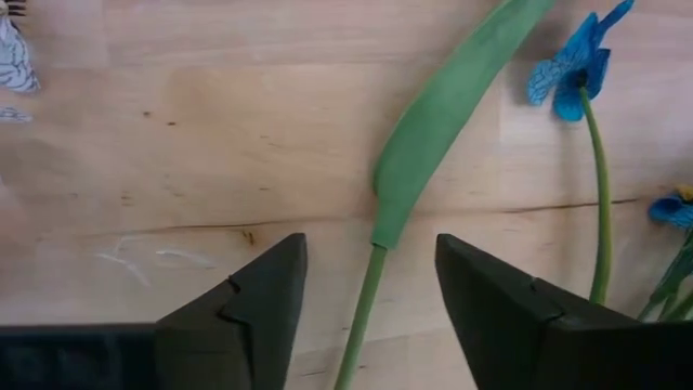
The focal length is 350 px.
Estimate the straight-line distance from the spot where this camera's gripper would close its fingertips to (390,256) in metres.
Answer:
0.007

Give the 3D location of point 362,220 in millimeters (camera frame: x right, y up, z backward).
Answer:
(5, -9, -109)

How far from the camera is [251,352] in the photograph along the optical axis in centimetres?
6.3

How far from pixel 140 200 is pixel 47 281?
3.3 centimetres

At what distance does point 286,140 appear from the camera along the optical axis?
0.327ft

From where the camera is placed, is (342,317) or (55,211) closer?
(55,211)

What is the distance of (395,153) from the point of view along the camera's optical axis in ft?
0.334

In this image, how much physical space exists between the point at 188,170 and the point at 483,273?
80 millimetres

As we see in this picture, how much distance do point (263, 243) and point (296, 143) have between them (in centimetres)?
3.1

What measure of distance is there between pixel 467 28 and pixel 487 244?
7.1cm

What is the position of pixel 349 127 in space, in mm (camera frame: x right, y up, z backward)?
(1, 18, -102)

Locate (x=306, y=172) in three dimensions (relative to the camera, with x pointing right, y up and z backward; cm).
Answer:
(-1.1, 0.5, -10.2)

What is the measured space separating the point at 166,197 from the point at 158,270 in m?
0.022

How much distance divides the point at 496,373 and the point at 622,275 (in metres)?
0.103

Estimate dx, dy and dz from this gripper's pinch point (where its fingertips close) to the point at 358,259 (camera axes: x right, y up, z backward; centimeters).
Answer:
(-0.6, -0.3, -0.2)

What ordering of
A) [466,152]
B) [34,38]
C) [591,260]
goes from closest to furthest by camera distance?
[34,38]
[466,152]
[591,260]

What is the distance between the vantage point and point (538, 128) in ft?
0.385

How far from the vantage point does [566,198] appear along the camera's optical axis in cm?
12.6

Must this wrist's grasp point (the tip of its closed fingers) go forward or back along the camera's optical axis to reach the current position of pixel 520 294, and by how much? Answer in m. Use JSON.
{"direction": "back", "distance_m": 0.043}

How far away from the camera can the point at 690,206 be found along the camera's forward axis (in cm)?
13.2

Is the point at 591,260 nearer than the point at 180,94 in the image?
No

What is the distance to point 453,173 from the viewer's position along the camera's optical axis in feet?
0.374

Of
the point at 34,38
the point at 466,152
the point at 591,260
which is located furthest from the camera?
the point at 591,260

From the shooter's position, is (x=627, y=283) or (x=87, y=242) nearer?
(x=87, y=242)

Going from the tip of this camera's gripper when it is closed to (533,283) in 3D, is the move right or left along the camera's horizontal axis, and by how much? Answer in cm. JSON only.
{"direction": "right", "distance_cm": 2.8}

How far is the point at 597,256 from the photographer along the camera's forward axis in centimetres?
12.5

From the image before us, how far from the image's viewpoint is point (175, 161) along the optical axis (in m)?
0.097
